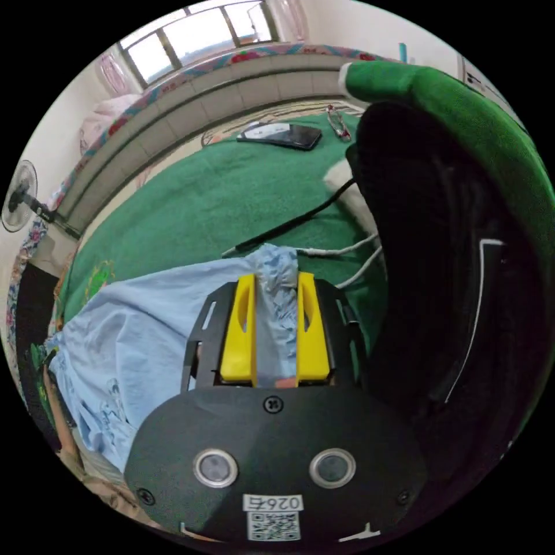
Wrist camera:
Prompt: How far away does the surface at 348,190 sit from the point where this was shot, in cm? Just the number.
Response: 17.9

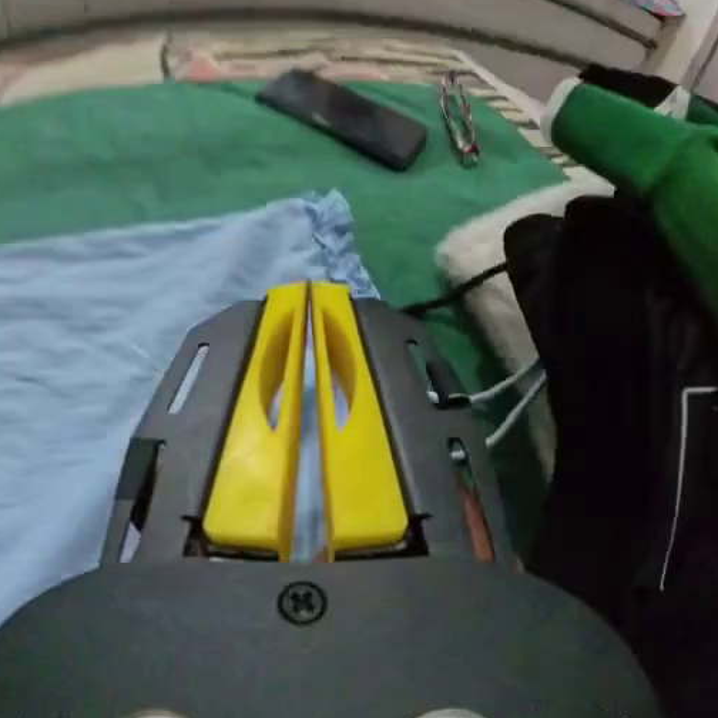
Prompt: How far away does the surface at 124,210 sit from the point where this was shot, in cm? Just the number.
Response: 30.3

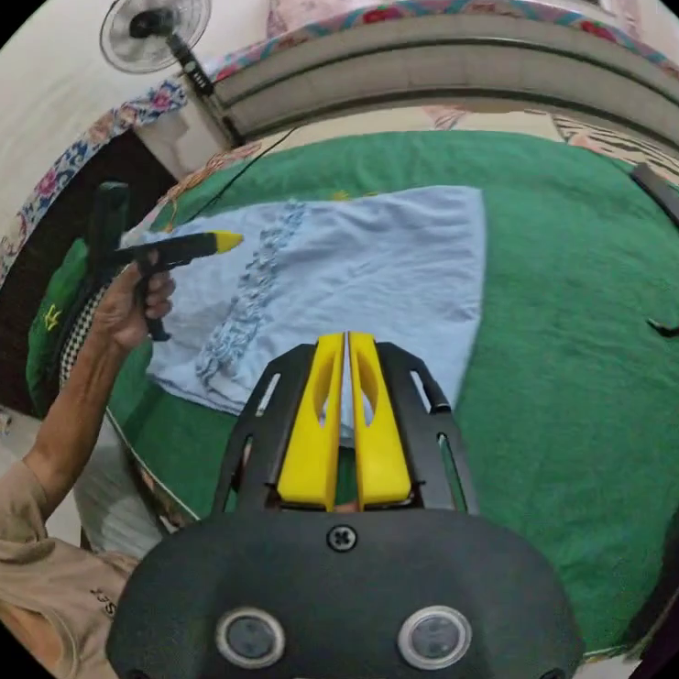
Prompt: How far away does the surface at 276,305 sit from the point where this was shot, in cm? Just the number.
Response: 39.9

